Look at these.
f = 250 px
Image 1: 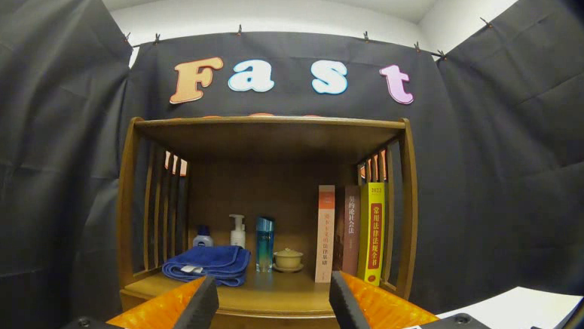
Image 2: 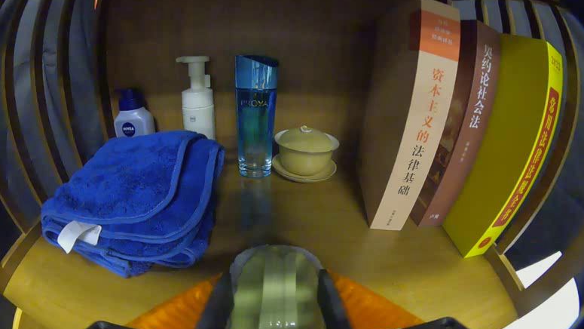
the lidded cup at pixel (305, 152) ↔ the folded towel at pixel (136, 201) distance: 222 millimeters.
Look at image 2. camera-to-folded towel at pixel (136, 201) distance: 191 millimeters.
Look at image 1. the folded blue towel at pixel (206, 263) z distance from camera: 553 millimeters.
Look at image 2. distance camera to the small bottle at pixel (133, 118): 335 millimeters.
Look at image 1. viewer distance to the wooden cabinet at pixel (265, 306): 420 millimeters.
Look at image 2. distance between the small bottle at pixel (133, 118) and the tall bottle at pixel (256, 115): 206 millimeters.
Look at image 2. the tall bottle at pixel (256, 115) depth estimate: 330 millimeters.
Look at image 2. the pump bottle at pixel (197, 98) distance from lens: 331 millimeters.
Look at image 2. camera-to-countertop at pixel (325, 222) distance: 291 millimeters.
